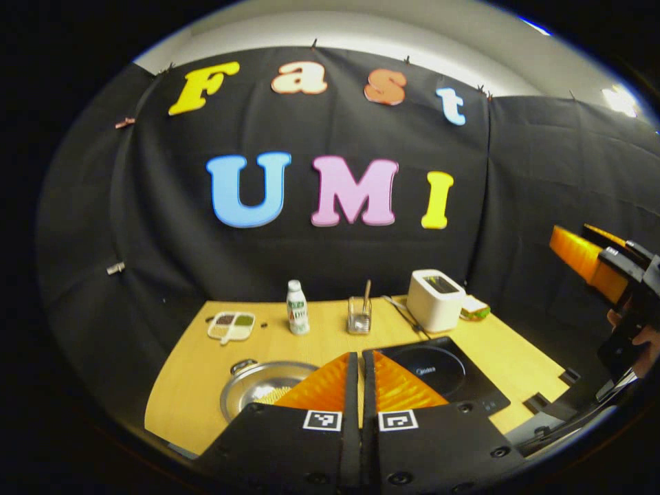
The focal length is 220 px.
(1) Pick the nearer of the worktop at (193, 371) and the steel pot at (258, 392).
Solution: the steel pot
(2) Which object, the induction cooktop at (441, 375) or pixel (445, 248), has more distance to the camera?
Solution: pixel (445, 248)
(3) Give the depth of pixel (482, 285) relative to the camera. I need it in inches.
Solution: 37.0 in
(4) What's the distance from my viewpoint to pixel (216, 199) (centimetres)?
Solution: 73.8 cm
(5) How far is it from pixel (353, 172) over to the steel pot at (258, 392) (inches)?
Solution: 33.2 in
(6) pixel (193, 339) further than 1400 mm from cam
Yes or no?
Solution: no
